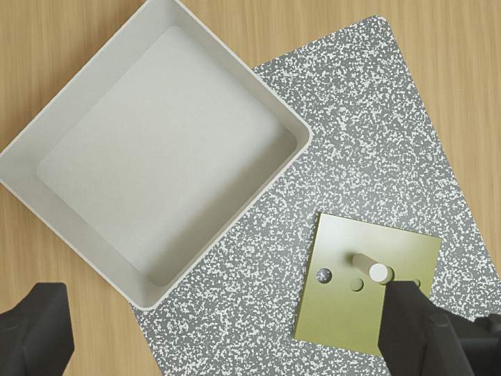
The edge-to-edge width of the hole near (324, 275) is 1.5 centimeters.
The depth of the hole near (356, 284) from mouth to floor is 0.5 centimeters.
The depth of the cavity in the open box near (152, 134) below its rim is 7.0 centimeters.
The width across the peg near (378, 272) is 1.4 centimeters.
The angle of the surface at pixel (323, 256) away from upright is 90°.
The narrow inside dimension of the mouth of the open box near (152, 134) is 16.2 centimeters.
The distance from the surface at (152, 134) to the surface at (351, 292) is 23.4 centimeters.
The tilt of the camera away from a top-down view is 2°.
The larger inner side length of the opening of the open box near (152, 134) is 18.9 centimeters.
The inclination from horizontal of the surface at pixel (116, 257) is 90°.
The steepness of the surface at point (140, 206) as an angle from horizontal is 0°.
